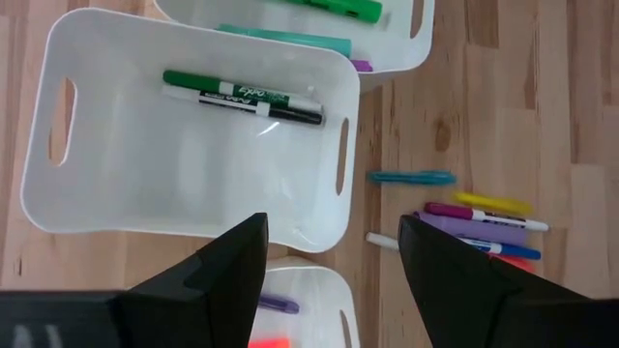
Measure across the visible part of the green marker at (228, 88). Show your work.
Real span ≈ 13.7 cm
Edges: (163, 75), (321, 108)
Span in the image = √((321 - 163)² + (108 - 75)²) = 161 px
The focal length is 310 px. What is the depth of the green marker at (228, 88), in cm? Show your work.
Depth = focal length · real span / span in the image = 310 · 13.7 / 161 = 26.4 cm
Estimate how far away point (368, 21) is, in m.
0.296
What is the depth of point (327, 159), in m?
0.281
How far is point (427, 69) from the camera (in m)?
0.316
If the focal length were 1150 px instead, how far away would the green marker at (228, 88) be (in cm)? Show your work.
Depth = focal length · real span / span in the image = 1150 · 13.7 / 161 = 97.9 cm
